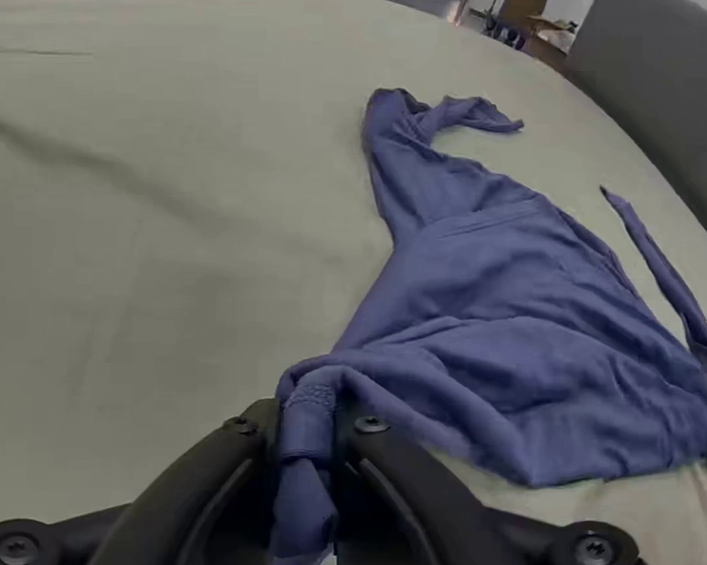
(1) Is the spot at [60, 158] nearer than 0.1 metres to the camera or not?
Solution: no
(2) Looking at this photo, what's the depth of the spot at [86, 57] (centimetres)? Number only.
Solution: 29.5
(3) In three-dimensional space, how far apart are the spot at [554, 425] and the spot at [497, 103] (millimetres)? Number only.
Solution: 572
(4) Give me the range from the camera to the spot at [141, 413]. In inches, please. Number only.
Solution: 5.8
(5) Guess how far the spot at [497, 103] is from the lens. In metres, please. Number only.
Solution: 0.567
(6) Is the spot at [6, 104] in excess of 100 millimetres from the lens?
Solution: yes
